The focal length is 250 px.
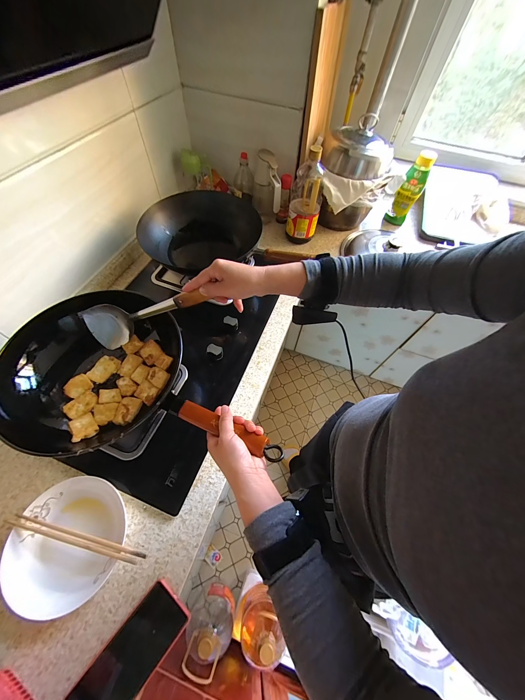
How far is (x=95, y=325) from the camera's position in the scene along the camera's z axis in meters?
0.53

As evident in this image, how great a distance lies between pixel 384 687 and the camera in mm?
194

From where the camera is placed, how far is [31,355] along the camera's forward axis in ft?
1.37

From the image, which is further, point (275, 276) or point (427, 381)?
point (275, 276)

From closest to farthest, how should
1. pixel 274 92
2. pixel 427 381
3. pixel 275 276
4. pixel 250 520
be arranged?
pixel 427 381, pixel 250 520, pixel 275 276, pixel 274 92

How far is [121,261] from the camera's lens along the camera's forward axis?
0.73m

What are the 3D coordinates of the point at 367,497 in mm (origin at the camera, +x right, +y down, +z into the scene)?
(122, 172, 286)

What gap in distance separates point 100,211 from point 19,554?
2.443ft

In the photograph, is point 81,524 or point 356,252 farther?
point 356,252

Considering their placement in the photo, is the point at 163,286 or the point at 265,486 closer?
the point at 265,486

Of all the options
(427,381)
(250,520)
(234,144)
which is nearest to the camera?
(427,381)

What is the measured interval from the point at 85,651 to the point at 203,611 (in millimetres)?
751

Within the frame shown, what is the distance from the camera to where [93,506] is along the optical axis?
451 mm

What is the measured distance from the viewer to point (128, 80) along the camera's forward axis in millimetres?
585

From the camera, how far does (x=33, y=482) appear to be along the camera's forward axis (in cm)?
46.6

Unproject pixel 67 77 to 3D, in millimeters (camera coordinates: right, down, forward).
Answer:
(-405, -567, 512)

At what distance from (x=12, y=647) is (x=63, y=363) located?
16.91 inches

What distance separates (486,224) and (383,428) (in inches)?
39.65

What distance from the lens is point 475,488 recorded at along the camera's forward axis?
0.18m

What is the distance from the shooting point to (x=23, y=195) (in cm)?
49.8

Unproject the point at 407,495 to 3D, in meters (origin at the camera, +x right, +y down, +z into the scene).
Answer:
(0.130, 0.130, 0.221)

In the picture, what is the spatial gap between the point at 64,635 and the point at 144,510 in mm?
175

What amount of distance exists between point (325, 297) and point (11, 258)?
2.199 feet
